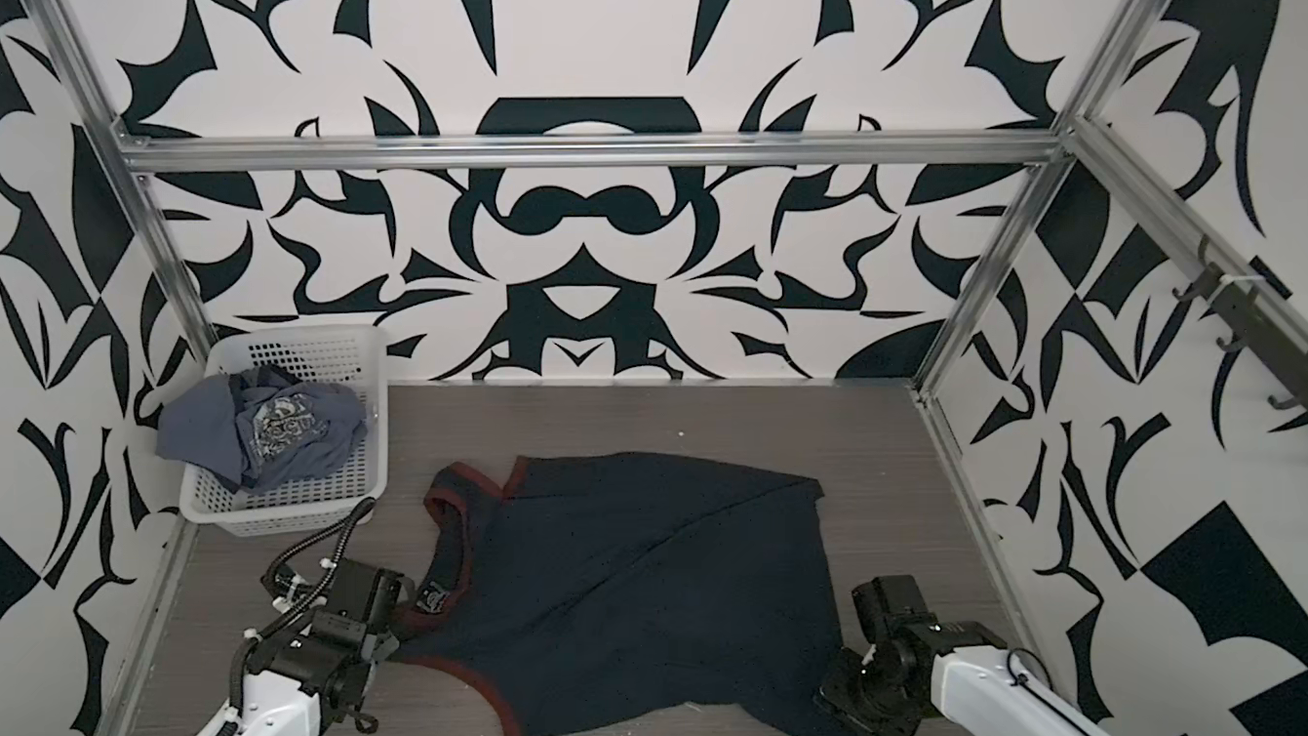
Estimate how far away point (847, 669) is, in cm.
81.1
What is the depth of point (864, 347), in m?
1.230
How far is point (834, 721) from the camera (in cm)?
80.2
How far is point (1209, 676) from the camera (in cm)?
66.8
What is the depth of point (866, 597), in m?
0.749
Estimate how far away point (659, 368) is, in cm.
126.5
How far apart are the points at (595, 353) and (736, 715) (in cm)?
61.8
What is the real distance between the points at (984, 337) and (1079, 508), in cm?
32.6
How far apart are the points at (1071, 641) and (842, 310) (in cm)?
55.9
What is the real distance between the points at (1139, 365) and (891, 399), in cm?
42.1
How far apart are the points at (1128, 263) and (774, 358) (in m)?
0.488
